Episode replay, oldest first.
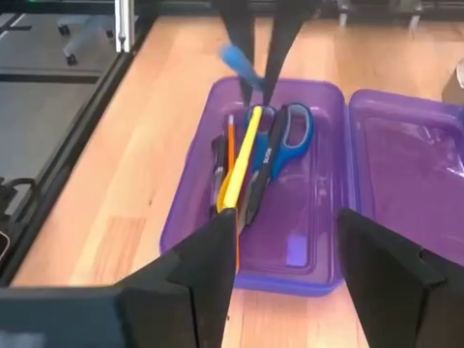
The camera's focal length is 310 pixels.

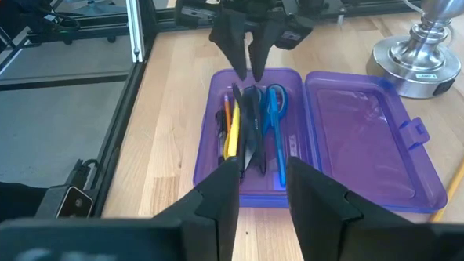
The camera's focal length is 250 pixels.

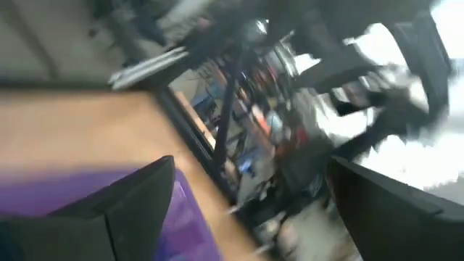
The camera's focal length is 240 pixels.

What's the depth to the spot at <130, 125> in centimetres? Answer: Approximately 32.3 centimeters
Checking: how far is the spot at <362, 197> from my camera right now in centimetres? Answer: Approximately 8.3 centimeters
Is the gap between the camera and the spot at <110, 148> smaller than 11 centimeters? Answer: No
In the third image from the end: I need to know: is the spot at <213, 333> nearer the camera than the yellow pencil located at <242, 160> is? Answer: Yes
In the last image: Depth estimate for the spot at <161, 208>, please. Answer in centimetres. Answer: Approximately 9.1 centimeters
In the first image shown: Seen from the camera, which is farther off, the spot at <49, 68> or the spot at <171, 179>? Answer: The spot at <49, 68>
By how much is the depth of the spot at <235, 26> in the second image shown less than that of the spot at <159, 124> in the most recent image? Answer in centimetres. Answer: 10.2 centimeters
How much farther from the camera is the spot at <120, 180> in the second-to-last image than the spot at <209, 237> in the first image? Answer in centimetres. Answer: 25.4 centimeters
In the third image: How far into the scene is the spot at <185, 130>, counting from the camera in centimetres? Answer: Approximately 48.9 centimeters
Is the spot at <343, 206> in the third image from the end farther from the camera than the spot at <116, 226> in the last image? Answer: Yes
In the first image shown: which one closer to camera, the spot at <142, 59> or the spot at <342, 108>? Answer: The spot at <342, 108>
